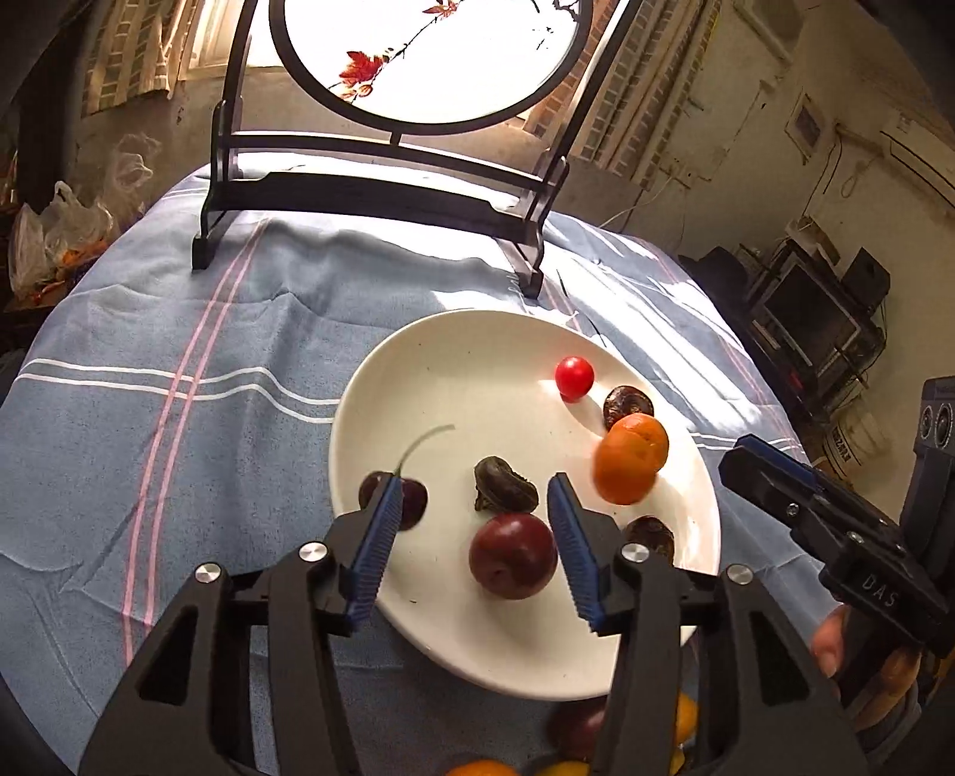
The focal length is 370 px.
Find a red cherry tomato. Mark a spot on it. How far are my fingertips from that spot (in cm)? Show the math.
Where the fingertips would meet: pixel (472, 487), depth: about 13.1 cm
Red cherry tomato: pixel (572, 375), depth: about 26.1 cm
Ahead = object depth - fingertip depth = 26.1 - 13.1 = 13.0 cm
Right of the fingertips: about 7.2 cm
Down from the fingertips: about -4.7 cm
Total distance = sqrt(ahead^2 + right^2 + down^2) = sqrt(13.0^2 + 7.2^2 + (-4.7)^2) = 15.6 cm
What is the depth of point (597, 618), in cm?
6.5
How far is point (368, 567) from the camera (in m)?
0.080
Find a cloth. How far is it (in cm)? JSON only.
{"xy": [237, 359], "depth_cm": 19.5}
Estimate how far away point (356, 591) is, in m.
0.070
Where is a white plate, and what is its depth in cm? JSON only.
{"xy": [476, 370], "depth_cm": 25.6}
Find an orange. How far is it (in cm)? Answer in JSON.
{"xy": [631, 453], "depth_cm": 22.1}
